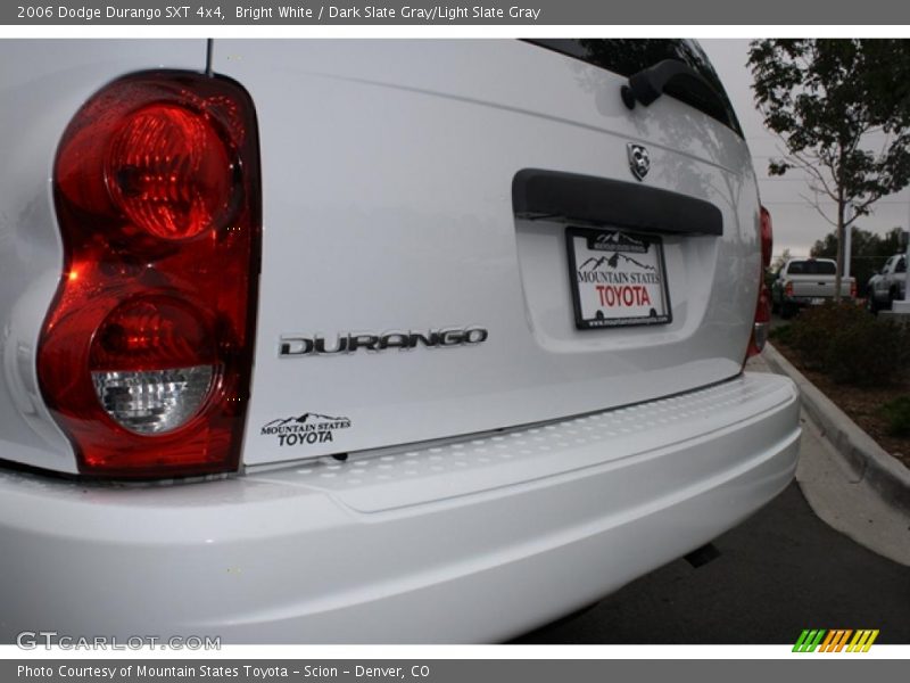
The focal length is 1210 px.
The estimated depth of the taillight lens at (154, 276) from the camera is 1.6 m.
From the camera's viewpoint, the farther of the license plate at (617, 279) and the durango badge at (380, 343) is the license plate.
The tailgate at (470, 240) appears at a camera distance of 1.8 m.
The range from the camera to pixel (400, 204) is 1.7 m.
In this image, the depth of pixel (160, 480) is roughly 1.6 m.
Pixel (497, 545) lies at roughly 1.7 m from the camera.
